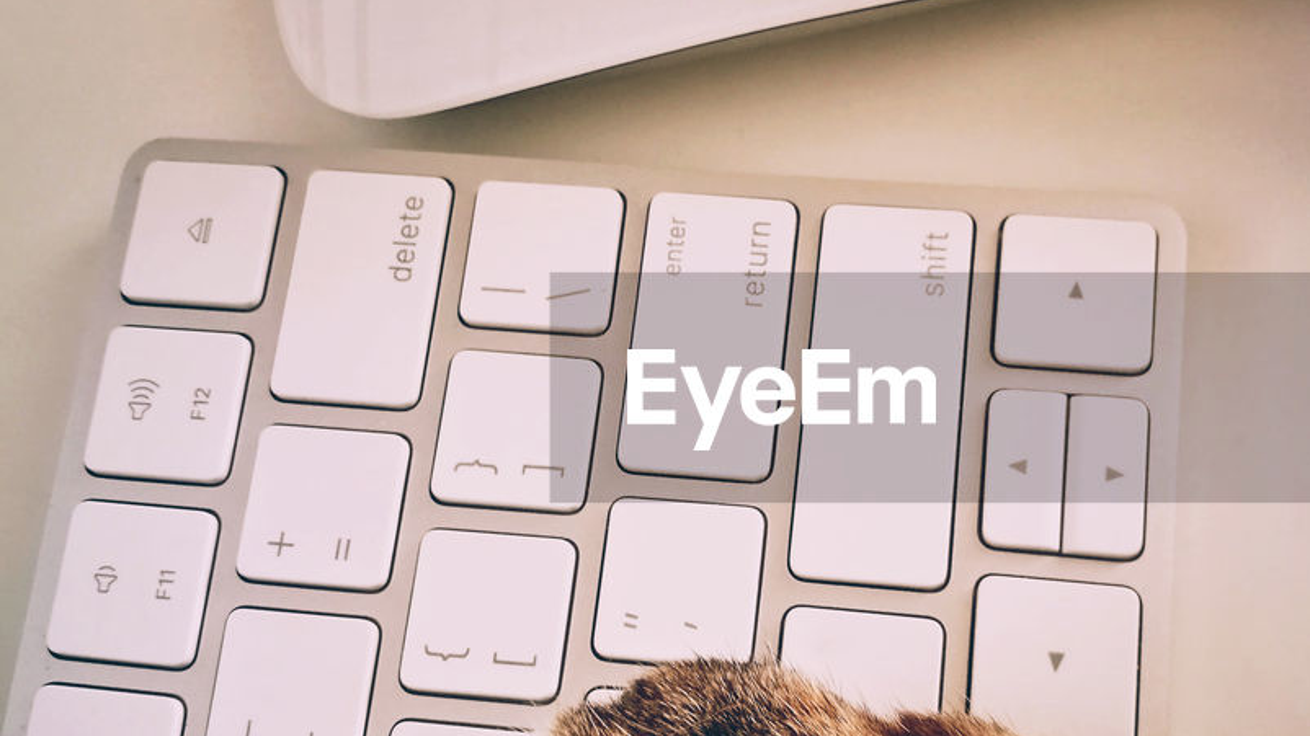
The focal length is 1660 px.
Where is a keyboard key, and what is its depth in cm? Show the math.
Position in the image: (912, 402)
Opposite edges: (869, 581), (904, 209)
Size in pixels = √((904 - 869)² + (581 - 209)²) = 374 px
Actual size ≈ 3.9 cm
Distance = focal length · actual size / size in pixels = 1660 · 3.9 / 374 = 17.3 cm
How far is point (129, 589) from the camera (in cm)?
17.2
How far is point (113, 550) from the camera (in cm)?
17.3
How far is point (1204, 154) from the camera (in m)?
0.19
